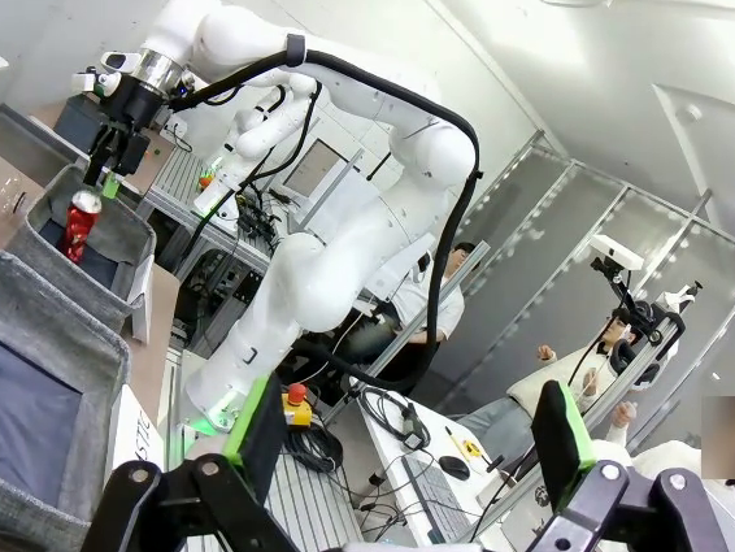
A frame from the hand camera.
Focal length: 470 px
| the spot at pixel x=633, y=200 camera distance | 2632 millimeters |
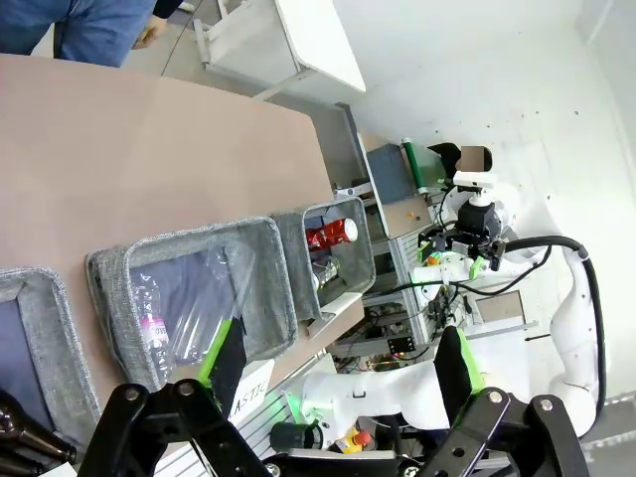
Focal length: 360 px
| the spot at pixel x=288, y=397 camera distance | 856 millimeters |
